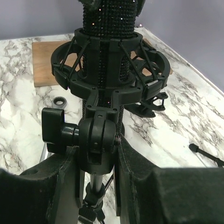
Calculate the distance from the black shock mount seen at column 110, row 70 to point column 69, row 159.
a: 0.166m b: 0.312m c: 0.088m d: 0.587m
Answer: c
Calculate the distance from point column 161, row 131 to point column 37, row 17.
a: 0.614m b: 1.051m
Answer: a
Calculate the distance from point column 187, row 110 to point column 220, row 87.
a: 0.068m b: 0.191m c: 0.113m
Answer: b
